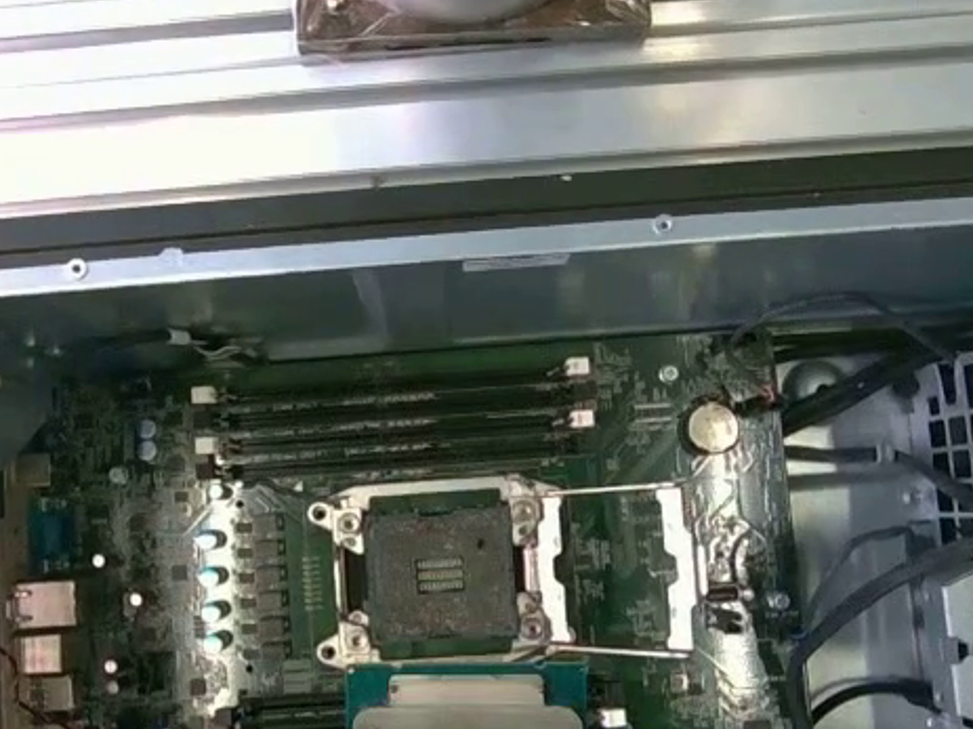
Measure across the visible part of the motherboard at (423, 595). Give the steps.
Real size ≈ 29.8 cm
Opposite edges: (20, 605), (789, 586)
Size in the image = √((789 − 20)² + (605 − 586)²) = 769 px
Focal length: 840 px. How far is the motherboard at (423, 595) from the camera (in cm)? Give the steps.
Distance from the camera = focal length × real size / size in the image = 840 × 29.8 / 769 = 32.6 cm
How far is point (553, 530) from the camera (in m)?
0.328
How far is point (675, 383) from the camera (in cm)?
34.0
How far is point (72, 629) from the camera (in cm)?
31.7
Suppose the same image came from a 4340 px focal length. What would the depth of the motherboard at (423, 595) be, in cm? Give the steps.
Distance from the camera = focal length × real size / size in the image = 4340 × 29.8 / 769 = 168.2 cm
